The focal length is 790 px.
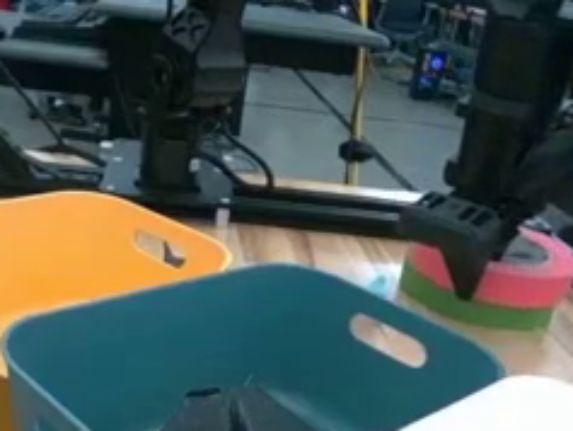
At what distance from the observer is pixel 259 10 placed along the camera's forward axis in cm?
133.9

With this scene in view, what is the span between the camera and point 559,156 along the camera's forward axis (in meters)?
0.529

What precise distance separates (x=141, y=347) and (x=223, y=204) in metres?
0.365

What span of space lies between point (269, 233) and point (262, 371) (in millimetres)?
301

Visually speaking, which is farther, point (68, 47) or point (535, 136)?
point (68, 47)

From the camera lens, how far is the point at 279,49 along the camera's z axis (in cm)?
121.5

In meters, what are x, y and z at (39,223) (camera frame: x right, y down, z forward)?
(-0.160, 0.005, 0.490)

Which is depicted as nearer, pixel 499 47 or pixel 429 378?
pixel 429 378

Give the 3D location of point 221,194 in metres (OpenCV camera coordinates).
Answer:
(-0.064, -0.019, 0.741)

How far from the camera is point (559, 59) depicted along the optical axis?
1.686 ft

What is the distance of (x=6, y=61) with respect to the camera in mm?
1159

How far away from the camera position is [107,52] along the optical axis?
1192 millimetres

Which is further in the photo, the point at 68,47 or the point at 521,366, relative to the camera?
the point at 68,47

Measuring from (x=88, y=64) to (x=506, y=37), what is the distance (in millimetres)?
805

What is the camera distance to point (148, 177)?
2.414 ft

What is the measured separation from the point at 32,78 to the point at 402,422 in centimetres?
94.3

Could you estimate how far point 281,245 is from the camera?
715 mm
